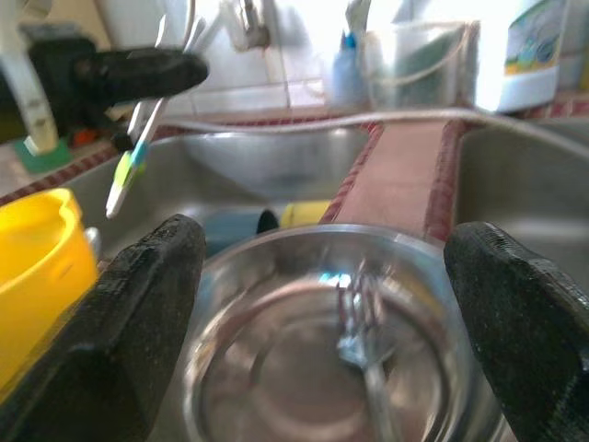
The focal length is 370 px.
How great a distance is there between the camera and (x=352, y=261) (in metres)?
0.192

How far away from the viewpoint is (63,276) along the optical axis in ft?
0.510

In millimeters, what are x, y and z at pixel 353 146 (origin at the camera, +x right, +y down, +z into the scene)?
(77, -88, 473)

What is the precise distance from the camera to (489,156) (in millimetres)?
412

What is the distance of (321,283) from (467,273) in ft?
0.361

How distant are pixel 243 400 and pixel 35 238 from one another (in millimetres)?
160

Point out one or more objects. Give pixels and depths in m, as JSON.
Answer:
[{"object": "fork", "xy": [363, 360], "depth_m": 0.157}]

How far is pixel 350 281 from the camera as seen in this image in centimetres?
18.9

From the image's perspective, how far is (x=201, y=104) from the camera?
0.654 metres

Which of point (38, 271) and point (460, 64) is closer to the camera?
point (38, 271)

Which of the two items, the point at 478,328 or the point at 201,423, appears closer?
the point at 478,328

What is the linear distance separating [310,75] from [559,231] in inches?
15.19

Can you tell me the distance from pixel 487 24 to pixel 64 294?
42.7 centimetres

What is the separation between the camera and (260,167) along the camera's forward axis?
1.850 feet

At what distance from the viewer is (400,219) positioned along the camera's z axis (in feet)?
0.818

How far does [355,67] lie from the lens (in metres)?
0.462

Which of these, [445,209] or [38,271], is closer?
[38,271]

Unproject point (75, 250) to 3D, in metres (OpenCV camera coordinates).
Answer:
(-0.097, 0.016, 0.164)
